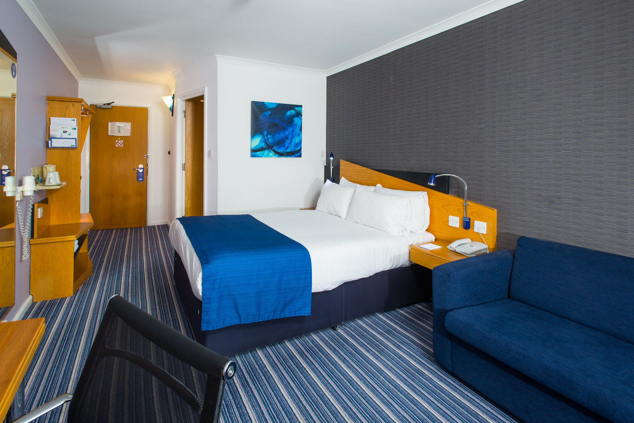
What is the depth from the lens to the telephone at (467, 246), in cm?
220.0
